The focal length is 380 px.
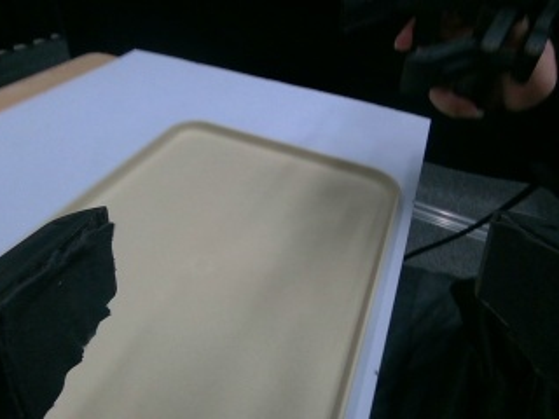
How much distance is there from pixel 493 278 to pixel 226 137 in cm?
39.2

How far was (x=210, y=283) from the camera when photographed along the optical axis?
0.946 feet

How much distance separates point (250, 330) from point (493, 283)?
0.649 ft

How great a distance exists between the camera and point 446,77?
22.8 cm

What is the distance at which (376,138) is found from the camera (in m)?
0.487

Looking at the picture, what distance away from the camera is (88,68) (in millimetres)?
615

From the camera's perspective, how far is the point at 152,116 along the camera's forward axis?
1.580ft

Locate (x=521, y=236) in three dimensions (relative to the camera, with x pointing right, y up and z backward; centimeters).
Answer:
(5.1, -0.6, -8.2)

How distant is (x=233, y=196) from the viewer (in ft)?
1.217

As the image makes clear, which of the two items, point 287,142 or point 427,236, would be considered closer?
point 287,142

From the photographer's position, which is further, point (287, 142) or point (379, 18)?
point (287, 142)

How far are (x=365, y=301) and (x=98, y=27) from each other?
1.406 m

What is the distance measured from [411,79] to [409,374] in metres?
0.223

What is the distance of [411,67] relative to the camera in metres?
0.221

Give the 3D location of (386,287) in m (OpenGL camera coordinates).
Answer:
(0.084, -0.061, -0.302)

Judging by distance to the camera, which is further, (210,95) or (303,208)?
(210,95)

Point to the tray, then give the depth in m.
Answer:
(240, 262), 0.307 m

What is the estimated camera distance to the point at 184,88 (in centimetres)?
55.4
